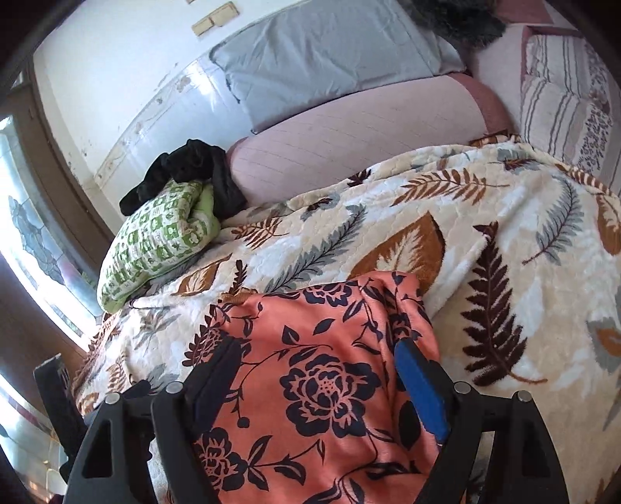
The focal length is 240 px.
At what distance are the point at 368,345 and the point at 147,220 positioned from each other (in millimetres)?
602

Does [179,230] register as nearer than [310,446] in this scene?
No

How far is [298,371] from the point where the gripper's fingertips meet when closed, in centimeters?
6.0

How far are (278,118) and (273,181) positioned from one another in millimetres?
205

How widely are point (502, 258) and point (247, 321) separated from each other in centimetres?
31.2

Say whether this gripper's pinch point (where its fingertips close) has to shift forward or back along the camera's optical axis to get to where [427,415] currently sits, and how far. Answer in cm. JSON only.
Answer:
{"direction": "back", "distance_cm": 5.9}

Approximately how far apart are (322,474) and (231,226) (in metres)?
0.566

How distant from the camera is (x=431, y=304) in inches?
8.41

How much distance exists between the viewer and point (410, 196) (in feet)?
1.203

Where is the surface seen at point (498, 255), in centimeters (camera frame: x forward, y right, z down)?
(21.5, 21.1, -2.1)

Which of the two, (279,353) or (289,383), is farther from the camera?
(279,353)

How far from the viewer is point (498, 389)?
13.0cm

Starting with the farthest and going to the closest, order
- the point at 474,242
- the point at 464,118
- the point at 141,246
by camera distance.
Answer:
the point at 141,246 → the point at 464,118 → the point at 474,242

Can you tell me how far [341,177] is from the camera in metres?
0.489

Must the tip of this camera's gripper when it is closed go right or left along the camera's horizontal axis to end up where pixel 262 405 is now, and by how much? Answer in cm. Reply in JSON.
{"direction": "left", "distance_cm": 4.2}

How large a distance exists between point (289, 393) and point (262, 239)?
0.372m

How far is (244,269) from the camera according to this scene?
42.0cm

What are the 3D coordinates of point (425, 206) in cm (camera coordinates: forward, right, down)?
(33.2, 17.1, -10.5)

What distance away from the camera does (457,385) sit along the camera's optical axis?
72mm

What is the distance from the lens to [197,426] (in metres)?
0.063

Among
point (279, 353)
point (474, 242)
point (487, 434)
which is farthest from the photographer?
point (474, 242)

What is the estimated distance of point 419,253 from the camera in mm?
278

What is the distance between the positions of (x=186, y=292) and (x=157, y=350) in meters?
0.136

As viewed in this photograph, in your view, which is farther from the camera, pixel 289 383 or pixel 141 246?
pixel 141 246

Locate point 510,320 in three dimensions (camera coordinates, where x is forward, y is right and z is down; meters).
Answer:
(0.162, 0.181, 0.044)

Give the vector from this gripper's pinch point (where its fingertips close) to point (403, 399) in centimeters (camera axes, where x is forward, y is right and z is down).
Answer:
(1.2, 6.1, 5.1)

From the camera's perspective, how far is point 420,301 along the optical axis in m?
0.179
